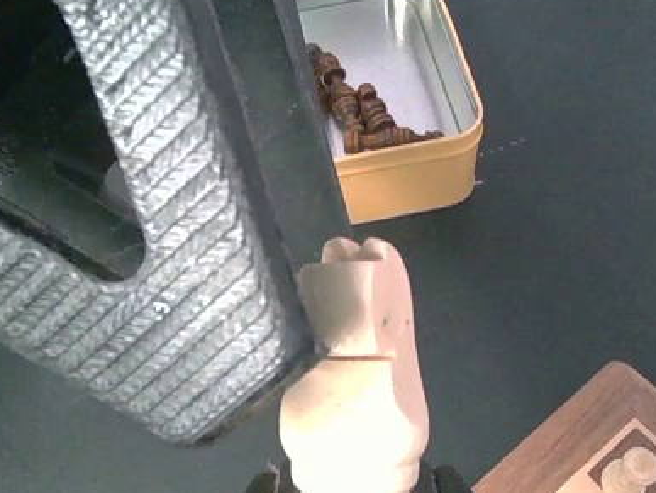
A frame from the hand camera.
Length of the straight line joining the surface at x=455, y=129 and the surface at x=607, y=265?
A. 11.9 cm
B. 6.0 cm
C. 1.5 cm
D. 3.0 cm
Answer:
A
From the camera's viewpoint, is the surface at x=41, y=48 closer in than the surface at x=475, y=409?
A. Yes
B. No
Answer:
A
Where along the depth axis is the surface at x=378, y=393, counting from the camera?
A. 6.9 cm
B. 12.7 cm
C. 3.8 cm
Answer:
A
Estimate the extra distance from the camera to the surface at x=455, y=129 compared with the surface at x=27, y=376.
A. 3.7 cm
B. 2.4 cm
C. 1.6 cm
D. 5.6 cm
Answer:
D
